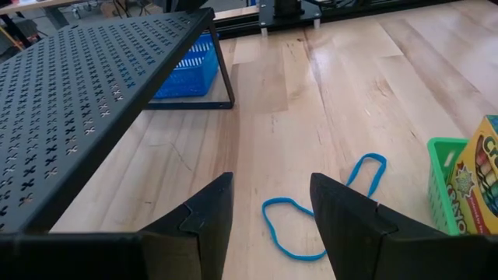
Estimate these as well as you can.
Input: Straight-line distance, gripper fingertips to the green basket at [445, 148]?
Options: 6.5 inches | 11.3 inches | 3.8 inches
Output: 6.5 inches
